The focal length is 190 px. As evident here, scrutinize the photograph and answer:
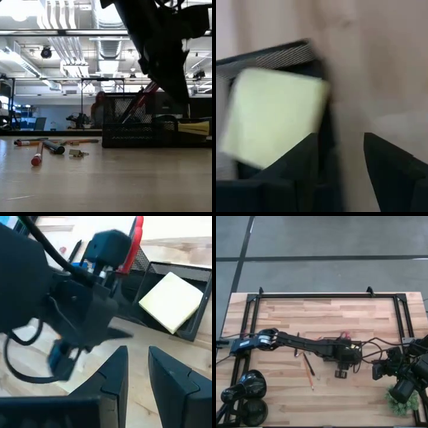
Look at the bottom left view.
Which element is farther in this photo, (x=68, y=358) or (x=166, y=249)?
(x=166, y=249)

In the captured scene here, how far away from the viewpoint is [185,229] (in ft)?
1.204

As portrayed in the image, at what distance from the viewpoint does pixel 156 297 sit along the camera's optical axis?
1.027ft

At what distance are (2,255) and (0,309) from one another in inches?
1.25

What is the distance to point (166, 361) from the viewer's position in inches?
3.26

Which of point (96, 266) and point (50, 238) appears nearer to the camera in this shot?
point (96, 266)

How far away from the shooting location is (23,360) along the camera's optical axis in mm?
493

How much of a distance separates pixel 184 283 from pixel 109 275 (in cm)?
14.3

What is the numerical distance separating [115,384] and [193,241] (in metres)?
0.373

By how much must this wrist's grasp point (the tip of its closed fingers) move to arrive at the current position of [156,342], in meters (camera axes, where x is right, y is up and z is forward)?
(0.068, -0.018, 0.223)

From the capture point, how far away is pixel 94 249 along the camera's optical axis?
0.229 meters

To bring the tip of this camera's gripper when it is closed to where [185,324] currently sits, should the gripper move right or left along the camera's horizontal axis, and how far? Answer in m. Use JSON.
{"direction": "right", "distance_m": 0.106}

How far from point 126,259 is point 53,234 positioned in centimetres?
44.5

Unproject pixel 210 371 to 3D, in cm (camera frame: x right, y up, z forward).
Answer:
(15.7, -7.5, 27.4)

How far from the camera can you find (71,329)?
17.2 cm

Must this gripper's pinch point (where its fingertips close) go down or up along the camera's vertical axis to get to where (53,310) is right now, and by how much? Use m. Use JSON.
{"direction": "up", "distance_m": 0.028}

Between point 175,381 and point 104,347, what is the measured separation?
0.320 metres

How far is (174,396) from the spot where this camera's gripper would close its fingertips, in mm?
40

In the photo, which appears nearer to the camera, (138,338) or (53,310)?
(53,310)

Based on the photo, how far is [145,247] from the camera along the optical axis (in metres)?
0.403

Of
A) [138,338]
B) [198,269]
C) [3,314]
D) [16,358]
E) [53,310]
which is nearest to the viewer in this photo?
[3,314]

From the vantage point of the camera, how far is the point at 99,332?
0.186 meters

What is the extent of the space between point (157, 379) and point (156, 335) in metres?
0.254

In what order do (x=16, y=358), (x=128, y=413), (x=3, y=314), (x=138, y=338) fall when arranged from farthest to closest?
(x=16, y=358) > (x=138, y=338) > (x=128, y=413) > (x=3, y=314)

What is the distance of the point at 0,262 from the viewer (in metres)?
0.113

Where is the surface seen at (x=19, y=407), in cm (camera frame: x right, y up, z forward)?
(-1.6, -1.6, 3.7)

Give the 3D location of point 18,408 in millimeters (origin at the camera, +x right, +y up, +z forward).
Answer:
(-16, -16, 37)
